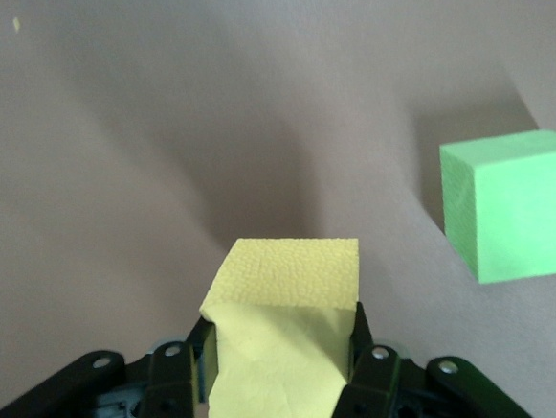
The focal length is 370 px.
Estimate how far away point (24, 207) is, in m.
0.262
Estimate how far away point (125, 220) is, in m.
0.258
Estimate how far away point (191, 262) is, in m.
0.262
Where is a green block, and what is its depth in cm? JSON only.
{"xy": [526, 195], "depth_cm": 16.9}
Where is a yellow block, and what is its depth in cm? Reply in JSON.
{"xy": [279, 303], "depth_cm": 12.8}
